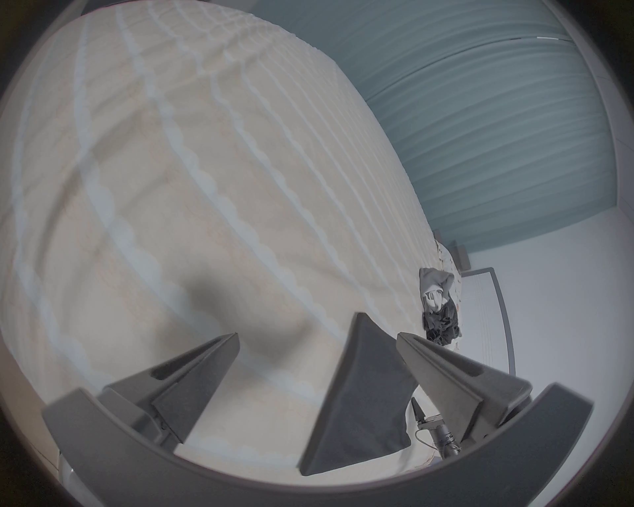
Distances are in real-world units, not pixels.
What's the distance between the spot at [191, 201] and the spot at [219, 178]?
Answer: 35mm.
What's the distance between the spot at [453, 210] and the spot at [429, 114]?
Answer: 843mm.
What's the distance between the spot at [461, 165] and the spot at [384, 178]?
Answer: 1162mm.
The spot at [308, 105] or the spot at [461, 165], which one's closer?
Answer: The spot at [308, 105].
